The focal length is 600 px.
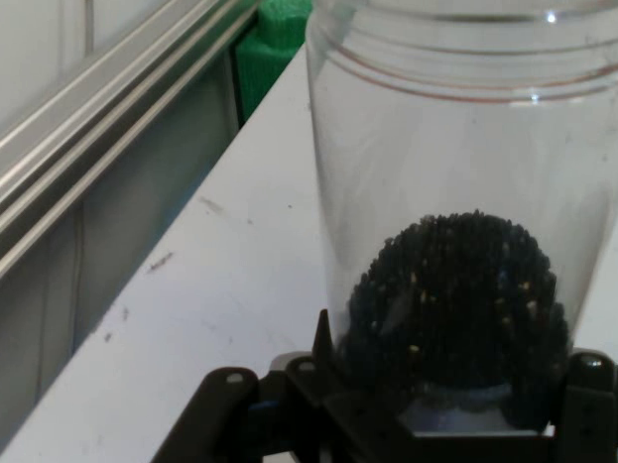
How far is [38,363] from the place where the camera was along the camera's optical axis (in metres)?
0.633

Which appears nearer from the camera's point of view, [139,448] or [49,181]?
[139,448]

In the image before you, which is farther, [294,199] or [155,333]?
[294,199]

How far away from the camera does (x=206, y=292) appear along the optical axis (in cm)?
33.9

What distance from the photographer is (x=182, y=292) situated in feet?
1.115

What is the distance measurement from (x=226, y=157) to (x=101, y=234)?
11.87 inches

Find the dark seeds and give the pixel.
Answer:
[455,303]

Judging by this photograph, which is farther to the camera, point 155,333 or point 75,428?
point 155,333

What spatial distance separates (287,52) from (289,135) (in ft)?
1.062

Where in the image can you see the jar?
[459, 193]

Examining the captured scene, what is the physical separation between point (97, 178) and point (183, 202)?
0.324m

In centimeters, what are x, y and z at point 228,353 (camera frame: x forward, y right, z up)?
(30.9, -4.1, -6.3)

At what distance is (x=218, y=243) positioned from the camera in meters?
0.367

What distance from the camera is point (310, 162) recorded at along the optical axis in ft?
1.386

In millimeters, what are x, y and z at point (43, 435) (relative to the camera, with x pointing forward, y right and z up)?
(280, -123, -95)

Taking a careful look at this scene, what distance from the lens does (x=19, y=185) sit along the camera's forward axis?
0.434m

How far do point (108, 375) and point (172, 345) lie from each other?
1.32 inches

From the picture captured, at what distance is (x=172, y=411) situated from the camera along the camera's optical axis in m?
0.287

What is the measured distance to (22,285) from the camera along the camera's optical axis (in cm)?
57.3
